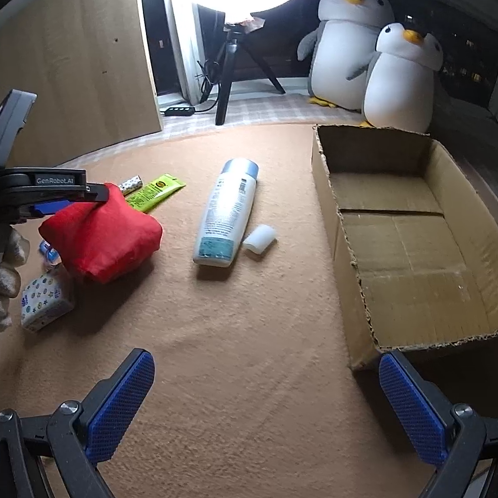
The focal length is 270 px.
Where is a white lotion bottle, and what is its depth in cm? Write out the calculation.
Pixel: (224, 220)
Endpoints: (206, 206), (247, 219)
Span in the image = sqrt((247 - 206)^2 + (219 - 206)^2) = 43 px
True span: about 4.4 cm
Depth = focal length * true span / span in the image = 270 * 4.4 / 43 = 27.6 cm
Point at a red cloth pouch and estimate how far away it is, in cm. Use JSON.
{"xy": [101, 242], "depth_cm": 22.1}
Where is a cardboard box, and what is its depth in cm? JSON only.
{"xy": [427, 273], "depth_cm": 23.6}
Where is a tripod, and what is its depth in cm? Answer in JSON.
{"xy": [226, 75], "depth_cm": 37.2}
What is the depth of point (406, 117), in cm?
32.2
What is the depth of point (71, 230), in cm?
21.6
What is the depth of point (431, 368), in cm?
19.1
